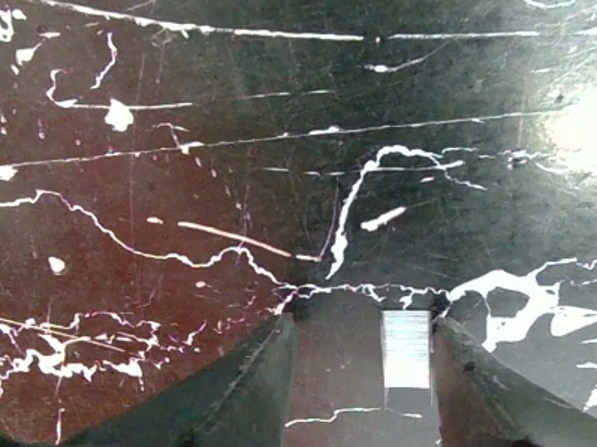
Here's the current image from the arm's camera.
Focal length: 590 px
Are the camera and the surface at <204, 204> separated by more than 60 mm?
Yep
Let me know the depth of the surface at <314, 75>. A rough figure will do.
~126 mm
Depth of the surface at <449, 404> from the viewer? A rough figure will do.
~116 mm
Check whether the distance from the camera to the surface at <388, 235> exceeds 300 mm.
Nope
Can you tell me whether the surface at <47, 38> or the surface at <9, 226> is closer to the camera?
The surface at <47, 38>
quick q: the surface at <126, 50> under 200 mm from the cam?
Yep
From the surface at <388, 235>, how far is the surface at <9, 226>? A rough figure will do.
~99 mm
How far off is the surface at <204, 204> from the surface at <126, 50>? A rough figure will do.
~38 mm
